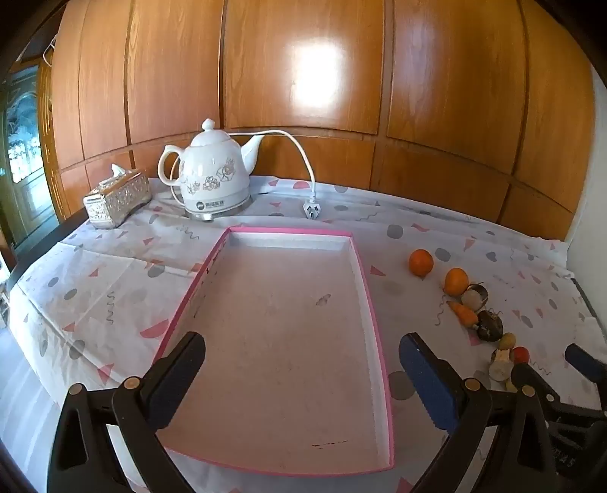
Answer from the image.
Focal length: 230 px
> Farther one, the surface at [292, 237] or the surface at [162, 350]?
The surface at [292, 237] is deeper.
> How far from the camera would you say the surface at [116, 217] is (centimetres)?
I'd say 41.1 cm.
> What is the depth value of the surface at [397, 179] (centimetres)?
Depth: 48.4 cm.
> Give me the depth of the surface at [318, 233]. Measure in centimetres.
Looks like 33.0 cm.
